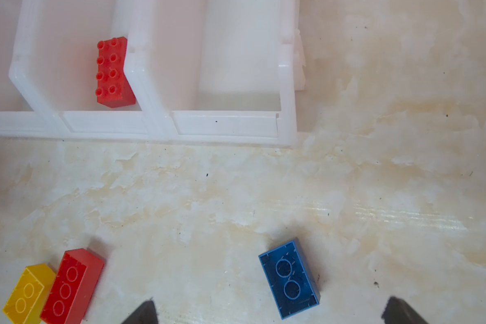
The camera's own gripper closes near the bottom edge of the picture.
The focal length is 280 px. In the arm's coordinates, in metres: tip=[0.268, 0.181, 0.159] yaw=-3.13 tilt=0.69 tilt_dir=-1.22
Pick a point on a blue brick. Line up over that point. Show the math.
Blue brick: at (289, 279)
Going straight down, the gripper lands at: (312, 253)
Error right in the picture ≈ -0.016 m
Error up in the picture ≈ -0.016 m
Picture right, in the arm's axes = (cos(yaw), sin(yaw)) = (cos(-3.13), sin(-3.13)) = (-1.000, -0.012)
Picture up, in the arm's axes = (-sin(yaw), cos(yaw)) = (0.012, -1.000)
Move = error right × picture right + error up × picture up = -0.016 × (-1.000, -0.012) + (-0.016) × (0.012, -1.000) = (0.016, 0.016) m
Goal = tip + move = (0.268, 0.181) + (0.016, 0.016) = (0.284, 0.197) m
Length of the move = √(0.016² + 0.016²) = 0.023 m
Lined up to begin with (within 0.02 m)? 0.023 ≥ 0.02, so no
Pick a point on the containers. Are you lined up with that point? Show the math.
Containers: at (222, 127)
Going straight down, the gripper lands at: (312, 253)
Error right in the picture ≈ -0.067 m
Error up in the picture ≈ 0.098 m
Picture right, in the arm's axes = (cos(yaw), sin(yaw)) = (cos(-3.13), sin(-3.13)) = (-1.000, -0.012)
Picture up, in the arm's axes = (-sin(yaw), cos(yaw)) = (0.012, -1.000)
Move = error right × picture right + error up × picture up = -0.067 × (-1.000, -0.012) + 0.098 × (0.012, -1.000) = (0.068, -0.097) m
Goal = tip + move = (0.268, 0.181) + (0.068, -0.097) = (0.336, 0.084) m
Length of the move = √(0.068² + (-0.097)²) = 0.118 m
Lined up (within 0.02 m)? 0.118 ≥ 0.02, so no
